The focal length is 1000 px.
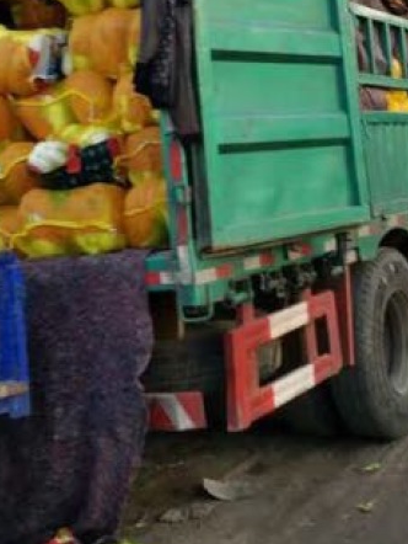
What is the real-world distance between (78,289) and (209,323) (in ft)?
1.96

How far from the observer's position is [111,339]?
11.8 ft

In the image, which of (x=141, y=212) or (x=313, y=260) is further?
(x=313, y=260)

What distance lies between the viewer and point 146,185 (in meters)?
3.81

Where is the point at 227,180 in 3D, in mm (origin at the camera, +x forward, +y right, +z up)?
(3696, 89, 341)

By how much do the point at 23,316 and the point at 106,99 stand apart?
3.16 feet

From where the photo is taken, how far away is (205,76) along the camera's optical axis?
3.57 metres

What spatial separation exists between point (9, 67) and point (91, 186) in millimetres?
696

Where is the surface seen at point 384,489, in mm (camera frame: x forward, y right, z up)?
(4580, 804, -957)

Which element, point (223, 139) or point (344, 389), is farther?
point (344, 389)

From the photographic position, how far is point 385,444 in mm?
5165

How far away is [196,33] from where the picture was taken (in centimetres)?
352

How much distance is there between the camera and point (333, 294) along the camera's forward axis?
4686mm

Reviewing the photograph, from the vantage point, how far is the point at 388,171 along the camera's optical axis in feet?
16.6

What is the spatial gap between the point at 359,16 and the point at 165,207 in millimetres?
1779

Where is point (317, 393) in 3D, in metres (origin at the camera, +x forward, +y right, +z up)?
(5.10, 0.57, -0.60)

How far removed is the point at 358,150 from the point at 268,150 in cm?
81

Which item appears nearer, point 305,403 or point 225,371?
point 225,371

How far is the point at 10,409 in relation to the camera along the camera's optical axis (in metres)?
3.48

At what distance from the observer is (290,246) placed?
4184mm

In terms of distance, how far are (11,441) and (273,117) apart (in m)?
1.61
